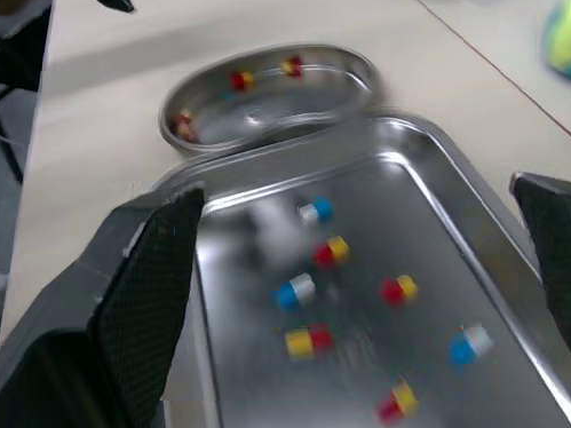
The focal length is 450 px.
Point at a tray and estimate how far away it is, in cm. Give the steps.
Location: (335, 87)
Edges: (159, 123), (374, 69)
Span in the image = √((374 − 159)² + (123 − 69)²) = 222 px
Actual span ≈ 17.9 cm
Depth = focal length × actual span / span in the image = 450 × 17.9 / 222 = 36.3 cm
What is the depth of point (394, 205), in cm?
29.6
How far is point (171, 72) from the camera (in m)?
0.425
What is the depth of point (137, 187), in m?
0.321
